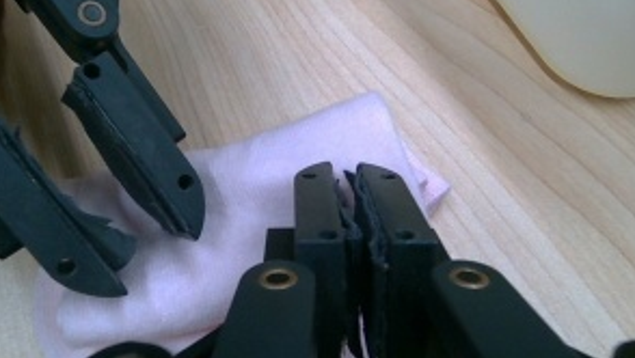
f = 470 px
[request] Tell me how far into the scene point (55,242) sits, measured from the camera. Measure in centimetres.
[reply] Roughly 8.3 centimetres.
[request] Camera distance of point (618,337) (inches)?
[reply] Maybe 4.9 inches.
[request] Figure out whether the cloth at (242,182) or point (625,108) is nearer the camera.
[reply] The cloth at (242,182) is nearer the lens.
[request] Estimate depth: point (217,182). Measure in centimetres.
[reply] Point (217,182) sits about 10.0 centimetres away.
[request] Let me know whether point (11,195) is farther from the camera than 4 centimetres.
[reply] yes
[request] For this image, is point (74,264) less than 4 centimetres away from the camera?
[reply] no
